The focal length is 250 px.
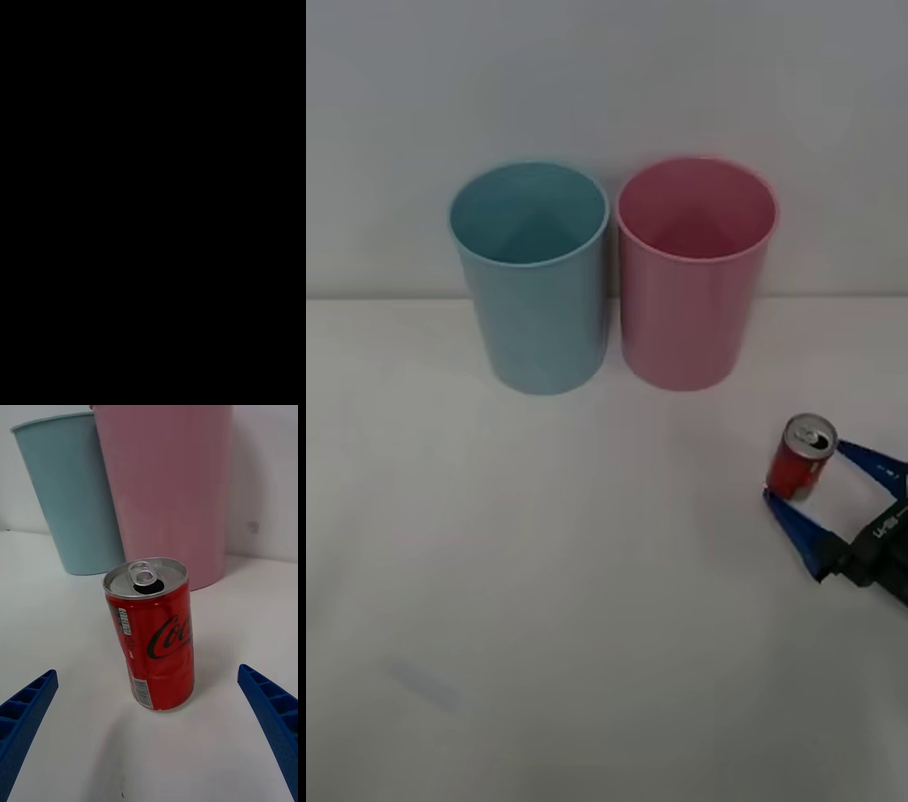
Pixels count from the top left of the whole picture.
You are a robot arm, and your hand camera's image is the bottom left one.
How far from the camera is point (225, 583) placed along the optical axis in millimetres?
337

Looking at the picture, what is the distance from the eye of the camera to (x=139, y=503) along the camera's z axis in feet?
0.914

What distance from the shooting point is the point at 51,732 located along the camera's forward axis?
0.601 ft

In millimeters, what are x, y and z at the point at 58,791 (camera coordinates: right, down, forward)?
(-54, 115, 149)

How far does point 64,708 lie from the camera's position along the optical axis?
0.200m

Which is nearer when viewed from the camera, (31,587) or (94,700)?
(94,700)

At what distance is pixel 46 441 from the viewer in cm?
31.3

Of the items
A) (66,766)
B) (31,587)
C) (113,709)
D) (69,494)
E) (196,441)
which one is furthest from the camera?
(31,587)

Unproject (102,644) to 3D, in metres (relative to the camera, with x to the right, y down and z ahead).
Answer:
(-0.047, 0.042, 0.262)

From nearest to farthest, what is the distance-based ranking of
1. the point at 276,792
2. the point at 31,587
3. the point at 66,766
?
the point at 276,792
the point at 66,766
the point at 31,587

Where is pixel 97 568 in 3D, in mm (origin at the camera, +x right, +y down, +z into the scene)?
(-84, -63, 416)

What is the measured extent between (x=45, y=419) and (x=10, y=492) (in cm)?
53.0

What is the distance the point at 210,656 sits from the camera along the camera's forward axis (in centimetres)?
22.5

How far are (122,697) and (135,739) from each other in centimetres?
3.7

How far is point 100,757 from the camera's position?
0.533ft

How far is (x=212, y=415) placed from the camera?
229 mm

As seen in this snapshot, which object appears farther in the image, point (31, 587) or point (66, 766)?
point (31, 587)

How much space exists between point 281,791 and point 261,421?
14.81 inches

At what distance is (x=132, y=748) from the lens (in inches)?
6.47

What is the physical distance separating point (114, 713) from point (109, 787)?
1.96 inches

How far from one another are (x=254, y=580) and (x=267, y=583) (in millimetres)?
17

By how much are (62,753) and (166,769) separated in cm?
7.3

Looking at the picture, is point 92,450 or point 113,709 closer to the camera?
point 113,709
